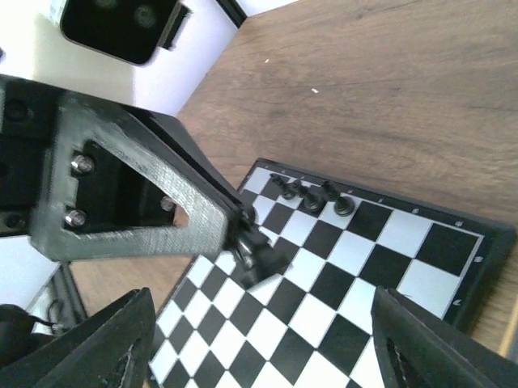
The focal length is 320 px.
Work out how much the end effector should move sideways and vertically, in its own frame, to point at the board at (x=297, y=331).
In gripper coordinates, pointing the fingers straight at the board at (x=297, y=331) calls for a shift of 30 millimeters to the right and 140 millimeters down.
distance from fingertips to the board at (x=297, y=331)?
The distance from the fingertips to the board at (x=297, y=331) is 183 millimeters.
